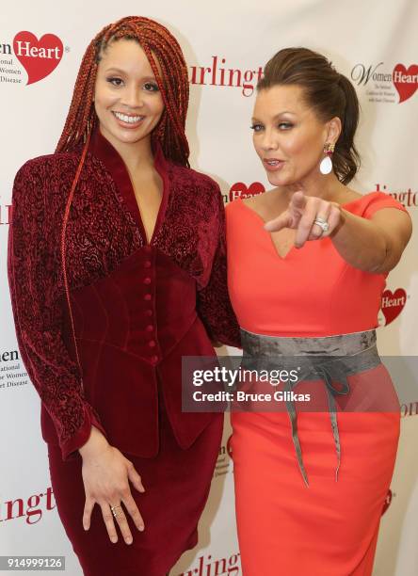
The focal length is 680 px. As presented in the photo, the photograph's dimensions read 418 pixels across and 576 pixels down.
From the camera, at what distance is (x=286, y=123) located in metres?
1.49

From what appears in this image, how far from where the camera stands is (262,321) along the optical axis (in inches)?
61.6

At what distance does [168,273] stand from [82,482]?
48 cm

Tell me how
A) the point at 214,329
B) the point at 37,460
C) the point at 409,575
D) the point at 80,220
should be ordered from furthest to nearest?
the point at 409,575, the point at 37,460, the point at 214,329, the point at 80,220

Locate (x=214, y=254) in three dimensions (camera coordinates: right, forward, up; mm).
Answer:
(12, 1572, 77)

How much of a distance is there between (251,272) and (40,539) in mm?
1167

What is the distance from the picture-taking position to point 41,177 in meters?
1.34

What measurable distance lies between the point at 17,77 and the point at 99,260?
757 mm

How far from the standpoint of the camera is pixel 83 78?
4.63 feet

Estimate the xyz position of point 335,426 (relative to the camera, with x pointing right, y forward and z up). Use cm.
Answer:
(28, 153, -31)

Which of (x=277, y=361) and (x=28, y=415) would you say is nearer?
(x=277, y=361)

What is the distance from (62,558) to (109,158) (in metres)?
1.36

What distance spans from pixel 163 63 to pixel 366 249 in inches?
22.3

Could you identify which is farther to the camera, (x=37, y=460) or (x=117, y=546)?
(x=37, y=460)

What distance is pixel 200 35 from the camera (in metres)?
2.09

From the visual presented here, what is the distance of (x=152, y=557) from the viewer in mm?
1523

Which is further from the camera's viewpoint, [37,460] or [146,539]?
[37,460]

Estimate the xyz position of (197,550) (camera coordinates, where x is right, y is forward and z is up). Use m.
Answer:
(-0.04, 2.41, -0.93)

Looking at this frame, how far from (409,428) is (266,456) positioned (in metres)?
1.27

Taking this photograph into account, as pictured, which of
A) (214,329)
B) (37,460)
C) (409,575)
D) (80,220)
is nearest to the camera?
(80,220)

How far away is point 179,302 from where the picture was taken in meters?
1.51

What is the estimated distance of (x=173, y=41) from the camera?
4.69 ft

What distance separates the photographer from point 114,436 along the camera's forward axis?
1.44m
